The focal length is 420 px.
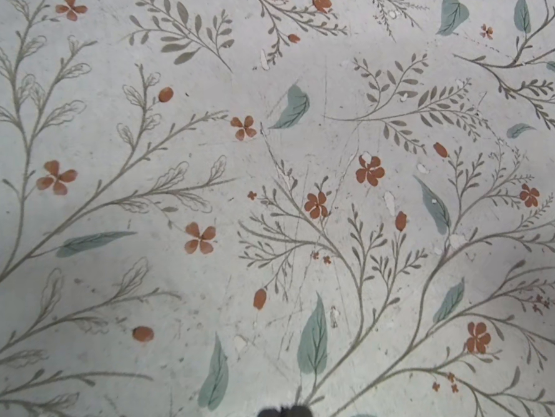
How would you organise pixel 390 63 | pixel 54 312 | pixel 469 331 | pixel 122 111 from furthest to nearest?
pixel 390 63
pixel 469 331
pixel 122 111
pixel 54 312

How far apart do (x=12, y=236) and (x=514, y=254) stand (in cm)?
24.0

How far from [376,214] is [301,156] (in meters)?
0.046

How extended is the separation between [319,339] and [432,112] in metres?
0.134

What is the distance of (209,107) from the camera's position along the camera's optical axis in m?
0.199

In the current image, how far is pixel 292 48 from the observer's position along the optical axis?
0.715 ft

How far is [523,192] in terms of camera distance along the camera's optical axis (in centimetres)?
23.7

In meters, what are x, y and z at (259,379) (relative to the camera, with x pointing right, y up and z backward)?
(-0.007, -0.067, -0.178)

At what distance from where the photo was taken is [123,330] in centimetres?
16.9

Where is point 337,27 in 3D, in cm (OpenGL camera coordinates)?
(3.3, 9.5, -22.8)

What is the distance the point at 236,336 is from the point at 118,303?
4.9 cm

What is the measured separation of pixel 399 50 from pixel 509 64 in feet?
0.263

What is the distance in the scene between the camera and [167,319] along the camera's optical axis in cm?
17.4

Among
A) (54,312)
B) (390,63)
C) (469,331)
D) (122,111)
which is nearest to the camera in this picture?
(54,312)

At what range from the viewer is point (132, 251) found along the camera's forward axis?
17.6 cm

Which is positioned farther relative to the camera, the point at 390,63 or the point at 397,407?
the point at 390,63

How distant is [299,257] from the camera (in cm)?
19.4

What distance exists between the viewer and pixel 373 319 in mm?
197

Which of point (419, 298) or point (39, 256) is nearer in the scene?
point (39, 256)

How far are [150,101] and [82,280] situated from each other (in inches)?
3.05

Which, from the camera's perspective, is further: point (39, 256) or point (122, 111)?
point (122, 111)

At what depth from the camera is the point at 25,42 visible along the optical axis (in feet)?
0.601

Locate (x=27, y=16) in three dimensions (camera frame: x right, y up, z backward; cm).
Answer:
(-10.9, 7.9, -18.6)
